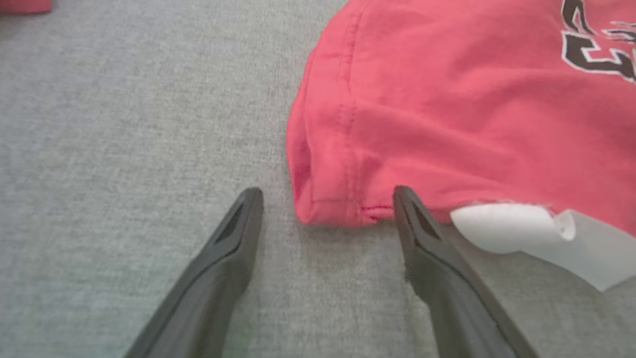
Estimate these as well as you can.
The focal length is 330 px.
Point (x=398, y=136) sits 12.3 cm from the camera.
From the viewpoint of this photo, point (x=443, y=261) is 7.9 cm away.
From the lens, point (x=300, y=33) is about 18.0 cm away.
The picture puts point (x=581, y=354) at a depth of 9.7 cm.
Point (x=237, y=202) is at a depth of 9.6 cm.
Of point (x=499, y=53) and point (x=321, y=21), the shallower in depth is point (x=499, y=53).
